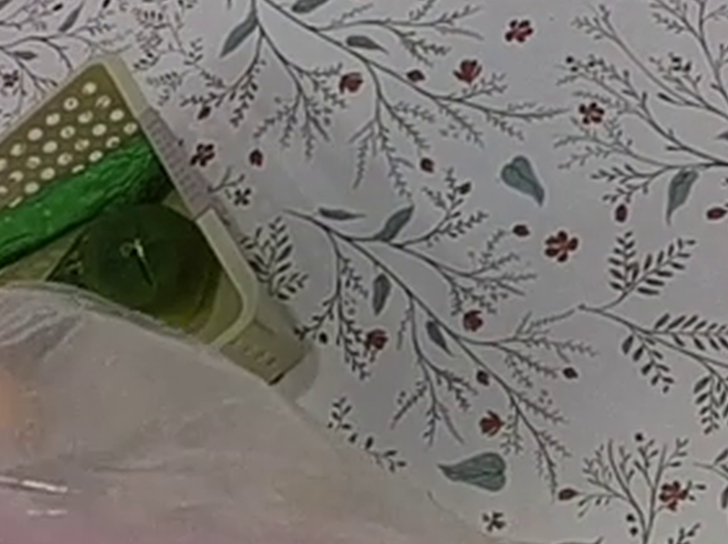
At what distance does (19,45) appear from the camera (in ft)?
2.154

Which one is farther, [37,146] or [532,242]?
[37,146]

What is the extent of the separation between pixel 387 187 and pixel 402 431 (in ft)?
0.460

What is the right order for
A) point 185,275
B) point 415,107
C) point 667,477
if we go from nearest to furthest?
point 667,477 < point 185,275 < point 415,107

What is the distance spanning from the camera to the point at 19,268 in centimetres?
54.3

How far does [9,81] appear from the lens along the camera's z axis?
64.7cm

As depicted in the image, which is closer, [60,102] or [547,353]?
[547,353]

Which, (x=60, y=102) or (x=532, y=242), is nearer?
(x=532, y=242)

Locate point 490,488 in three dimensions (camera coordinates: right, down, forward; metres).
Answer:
(0.060, 0.108, 0.427)

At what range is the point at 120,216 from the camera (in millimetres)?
490

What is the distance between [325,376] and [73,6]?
375mm

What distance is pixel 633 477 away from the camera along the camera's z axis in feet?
1.331

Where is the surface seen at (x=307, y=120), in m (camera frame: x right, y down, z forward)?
(-0.036, -0.092, 0.538)

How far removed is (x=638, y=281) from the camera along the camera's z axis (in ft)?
1.432

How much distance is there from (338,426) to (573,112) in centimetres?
21.6

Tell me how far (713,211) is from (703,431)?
117 mm

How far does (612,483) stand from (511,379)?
0.074 metres

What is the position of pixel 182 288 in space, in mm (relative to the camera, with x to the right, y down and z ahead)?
(-99, 11, 479)

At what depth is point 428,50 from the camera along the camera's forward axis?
52.6 centimetres

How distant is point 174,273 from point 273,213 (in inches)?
2.99

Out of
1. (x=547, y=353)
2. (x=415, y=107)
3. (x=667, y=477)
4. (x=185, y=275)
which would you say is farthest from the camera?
(x=415, y=107)

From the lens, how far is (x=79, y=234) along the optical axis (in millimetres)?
540

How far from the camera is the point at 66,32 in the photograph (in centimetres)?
64.3
